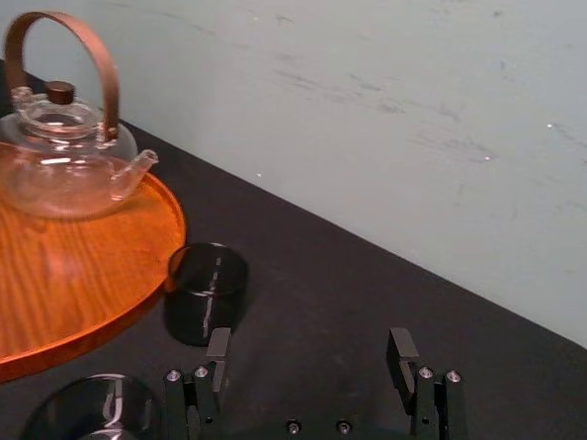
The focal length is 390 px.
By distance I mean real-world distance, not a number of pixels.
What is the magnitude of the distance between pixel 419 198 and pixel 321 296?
6.65 inches

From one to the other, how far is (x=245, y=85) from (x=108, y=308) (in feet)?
1.077

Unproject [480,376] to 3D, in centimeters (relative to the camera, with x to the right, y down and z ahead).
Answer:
(17.6, 14.7, 36.0)

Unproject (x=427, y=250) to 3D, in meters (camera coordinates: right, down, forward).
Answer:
(0.166, 0.038, 0.481)

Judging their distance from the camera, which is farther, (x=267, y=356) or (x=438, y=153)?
(x=438, y=153)

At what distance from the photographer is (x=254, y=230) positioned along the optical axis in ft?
1.545

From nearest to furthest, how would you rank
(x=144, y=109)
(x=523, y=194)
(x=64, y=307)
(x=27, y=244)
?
(x=64, y=307) < (x=27, y=244) < (x=523, y=194) < (x=144, y=109)

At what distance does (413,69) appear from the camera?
1.331ft

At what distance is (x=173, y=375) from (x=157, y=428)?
0.315ft

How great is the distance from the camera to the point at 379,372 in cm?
33.8

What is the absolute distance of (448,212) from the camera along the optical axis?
1.474 feet

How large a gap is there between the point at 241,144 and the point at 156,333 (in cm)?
31.3

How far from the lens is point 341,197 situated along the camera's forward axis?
20.11 inches

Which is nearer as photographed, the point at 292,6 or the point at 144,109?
the point at 292,6

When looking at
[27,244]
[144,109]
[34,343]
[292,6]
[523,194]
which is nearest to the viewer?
[34,343]

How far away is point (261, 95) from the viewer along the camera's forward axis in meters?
0.509

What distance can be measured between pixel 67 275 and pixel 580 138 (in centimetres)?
48.5

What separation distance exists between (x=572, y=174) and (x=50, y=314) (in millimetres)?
483

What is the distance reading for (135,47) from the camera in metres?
0.582

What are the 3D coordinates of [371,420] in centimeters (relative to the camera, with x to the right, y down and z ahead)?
(6.0, 15.5, 29.6)

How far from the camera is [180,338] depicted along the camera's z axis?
31.2 cm

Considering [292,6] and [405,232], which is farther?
[405,232]

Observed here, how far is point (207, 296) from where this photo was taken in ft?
0.944
